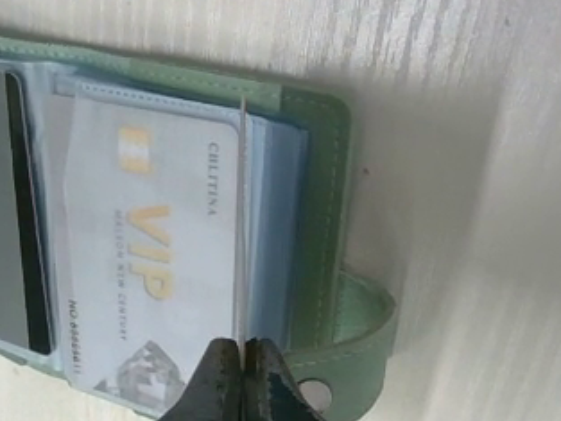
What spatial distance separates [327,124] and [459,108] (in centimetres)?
2.8

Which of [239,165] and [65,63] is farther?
[65,63]

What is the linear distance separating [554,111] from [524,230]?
0.081 ft

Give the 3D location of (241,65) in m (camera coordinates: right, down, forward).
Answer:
(-0.009, -0.033, 0.179)

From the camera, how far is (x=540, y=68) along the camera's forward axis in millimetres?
150

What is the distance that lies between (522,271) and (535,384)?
2.6 cm

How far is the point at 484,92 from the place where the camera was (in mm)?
155

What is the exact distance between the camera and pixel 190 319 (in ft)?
0.645

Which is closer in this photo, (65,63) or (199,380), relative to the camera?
(199,380)

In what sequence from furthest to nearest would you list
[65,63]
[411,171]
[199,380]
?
[65,63], [411,171], [199,380]

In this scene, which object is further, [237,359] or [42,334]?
[42,334]

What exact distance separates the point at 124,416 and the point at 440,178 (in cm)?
12.8

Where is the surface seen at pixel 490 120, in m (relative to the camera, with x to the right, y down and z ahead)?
(0.041, -0.017, 0.156)

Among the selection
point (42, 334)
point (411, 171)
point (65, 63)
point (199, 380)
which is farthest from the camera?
point (42, 334)

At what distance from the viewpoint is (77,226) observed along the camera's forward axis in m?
0.202

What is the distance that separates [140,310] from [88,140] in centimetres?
4.6

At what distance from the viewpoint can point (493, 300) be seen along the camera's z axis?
0.167 meters

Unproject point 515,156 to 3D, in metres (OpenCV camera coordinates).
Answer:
(0.046, -0.010, 0.156)

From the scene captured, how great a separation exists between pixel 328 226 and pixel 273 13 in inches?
1.90

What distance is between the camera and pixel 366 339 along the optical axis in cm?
17.2

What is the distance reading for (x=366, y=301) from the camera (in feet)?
0.593

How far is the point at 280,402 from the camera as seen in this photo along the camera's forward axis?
105 mm

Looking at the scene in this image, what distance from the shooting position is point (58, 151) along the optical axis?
0.197 meters
